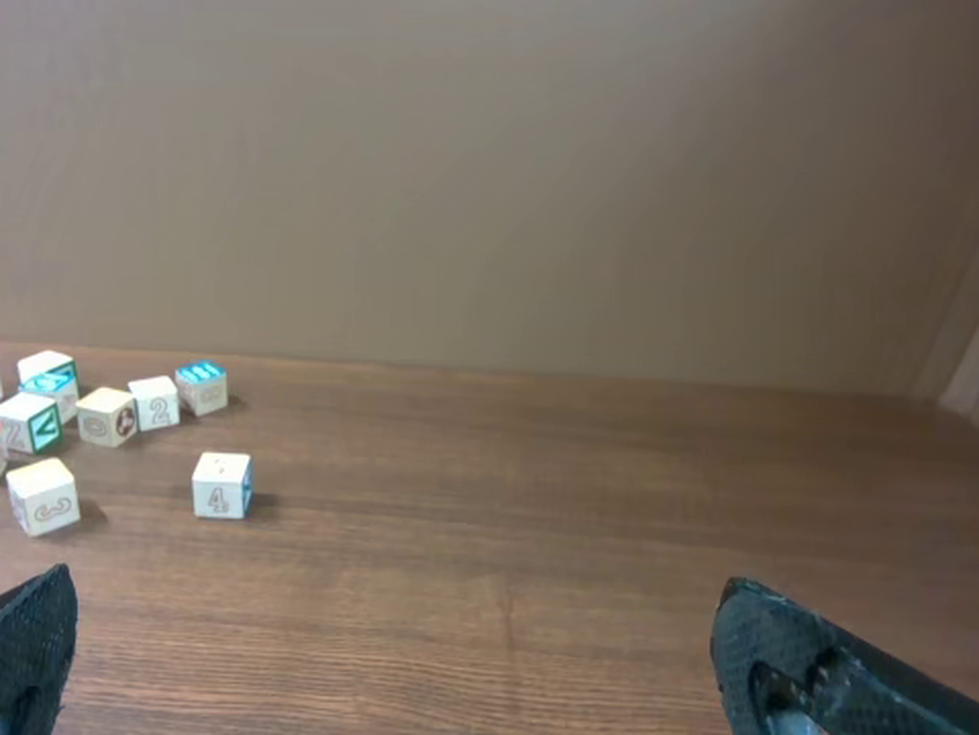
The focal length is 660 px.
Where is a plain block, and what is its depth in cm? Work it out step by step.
Position in the image: (153, 390)
Endpoints: (151, 377), (160, 428)
Size in pixels = √((160 - 151)² + (428 - 377)²) = 52 px
True size ≈ 3.9 cm
Depth = focal length · true size / size in pixels = 660 · 3.9 / 52 = 49.5 cm
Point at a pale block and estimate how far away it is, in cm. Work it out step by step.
Position in the image: (41, 482)
Endpoints: (36, 464), (52, 530)
Size in pixels = √((52 - 36)² + (530 - 464)²) = 68 px
True size ≈ 4.0 cm
Depth = focal length · true size / size in pixels = 660 · 4.0 / 68 = 38.8 cm
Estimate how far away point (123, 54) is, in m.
0.532
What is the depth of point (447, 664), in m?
0.321
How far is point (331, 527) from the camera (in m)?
0.410
